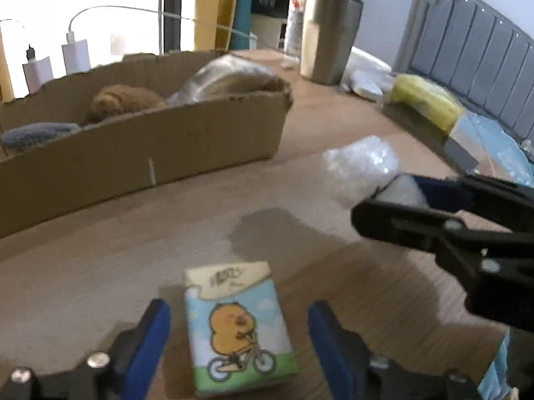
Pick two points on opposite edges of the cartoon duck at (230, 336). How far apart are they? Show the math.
Actual size ~ 2.0 cm
Edges: (210, 338), (256, 335)
Size in pixels = sqrt((256 - 210)**2 + (338 - 335)**2) = 46 px
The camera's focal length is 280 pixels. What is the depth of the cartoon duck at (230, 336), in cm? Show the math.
Depth = focal length * actual size / size in pixels = 280 * 2.0 / 46 = 12.2 cm
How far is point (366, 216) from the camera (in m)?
0.12
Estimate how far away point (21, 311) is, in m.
0.14
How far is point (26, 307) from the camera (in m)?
0.14
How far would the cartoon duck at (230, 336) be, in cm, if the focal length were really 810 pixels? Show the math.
Depth = focal length * actual size / size in pixels = 810 * 2.0 / 46 = 35.2 cm
